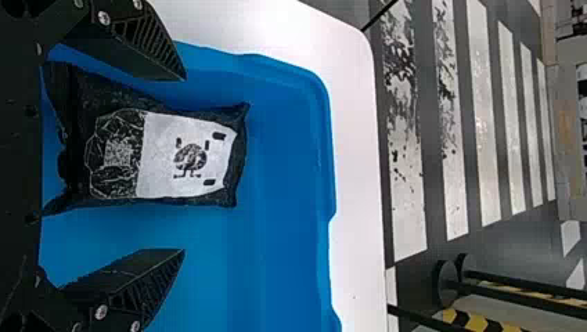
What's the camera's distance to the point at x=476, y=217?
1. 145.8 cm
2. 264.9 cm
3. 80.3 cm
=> 2
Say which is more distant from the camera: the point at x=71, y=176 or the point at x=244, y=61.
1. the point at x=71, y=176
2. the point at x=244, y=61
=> 2
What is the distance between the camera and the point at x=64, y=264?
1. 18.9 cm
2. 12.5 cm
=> 1
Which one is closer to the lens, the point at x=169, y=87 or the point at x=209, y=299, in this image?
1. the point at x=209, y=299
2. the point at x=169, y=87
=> 2
